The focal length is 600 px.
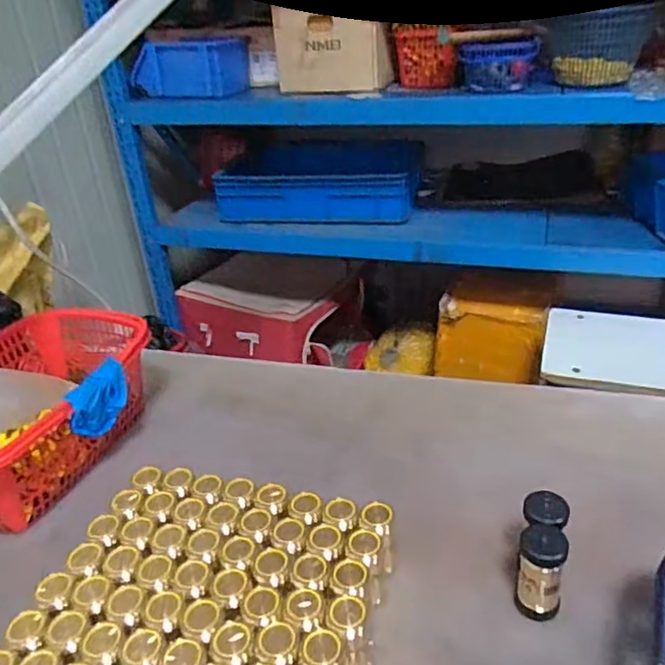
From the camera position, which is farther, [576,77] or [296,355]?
[296,355]

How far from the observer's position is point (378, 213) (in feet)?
4.63

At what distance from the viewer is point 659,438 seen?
0.64m

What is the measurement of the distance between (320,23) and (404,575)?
3.493 feet

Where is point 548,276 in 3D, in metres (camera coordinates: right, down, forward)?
(0.523, -0.136, 1.445)

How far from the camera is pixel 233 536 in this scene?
0.51m

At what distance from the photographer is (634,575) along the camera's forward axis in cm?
49.8

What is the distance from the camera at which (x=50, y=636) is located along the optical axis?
0.44m

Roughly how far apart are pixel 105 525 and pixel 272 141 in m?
1.24

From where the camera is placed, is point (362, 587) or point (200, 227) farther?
point (200, 227)

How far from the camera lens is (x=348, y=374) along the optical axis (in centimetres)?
74.8

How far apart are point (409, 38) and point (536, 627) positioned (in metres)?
1.11

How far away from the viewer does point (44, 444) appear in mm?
587

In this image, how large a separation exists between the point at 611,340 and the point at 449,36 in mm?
650

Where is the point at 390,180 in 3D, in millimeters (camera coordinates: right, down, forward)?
(134, -352, 1377)

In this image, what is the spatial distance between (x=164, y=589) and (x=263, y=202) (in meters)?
1.12

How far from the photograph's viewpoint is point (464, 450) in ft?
2.12

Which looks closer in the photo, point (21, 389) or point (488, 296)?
point (21, 389)

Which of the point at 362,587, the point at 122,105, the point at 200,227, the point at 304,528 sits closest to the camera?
the point at 362,587

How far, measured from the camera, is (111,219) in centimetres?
151.9

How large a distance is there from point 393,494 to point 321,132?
1119mm

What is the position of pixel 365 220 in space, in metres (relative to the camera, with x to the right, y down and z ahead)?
(0.079, -0.269, 1.434)

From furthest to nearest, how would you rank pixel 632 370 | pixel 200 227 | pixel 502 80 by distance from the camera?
pixel 200 227, pixel 502 80, pixel 632 370
